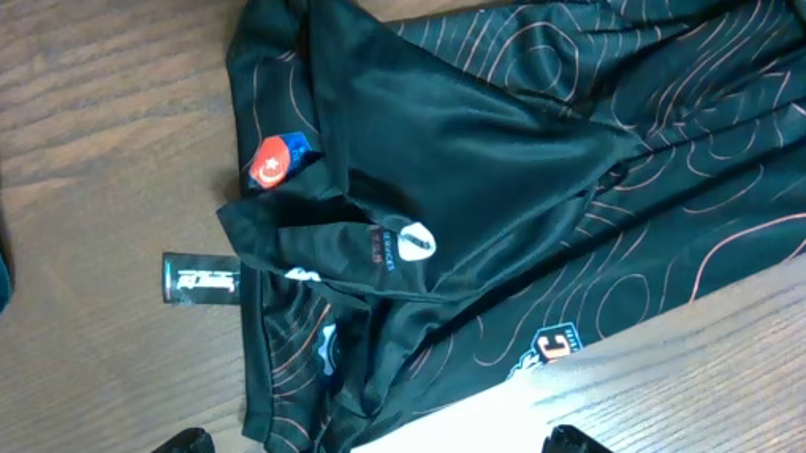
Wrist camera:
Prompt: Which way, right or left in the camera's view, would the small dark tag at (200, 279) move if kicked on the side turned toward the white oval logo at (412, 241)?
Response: left

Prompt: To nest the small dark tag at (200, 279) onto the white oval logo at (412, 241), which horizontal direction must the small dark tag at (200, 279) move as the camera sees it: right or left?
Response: right

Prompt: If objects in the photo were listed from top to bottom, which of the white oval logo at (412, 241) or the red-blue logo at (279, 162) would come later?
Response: the white oval logo

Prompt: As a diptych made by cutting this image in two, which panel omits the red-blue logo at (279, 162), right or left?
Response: right

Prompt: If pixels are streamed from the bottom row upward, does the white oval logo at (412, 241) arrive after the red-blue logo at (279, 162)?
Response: no

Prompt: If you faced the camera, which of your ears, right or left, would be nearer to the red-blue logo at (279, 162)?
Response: right

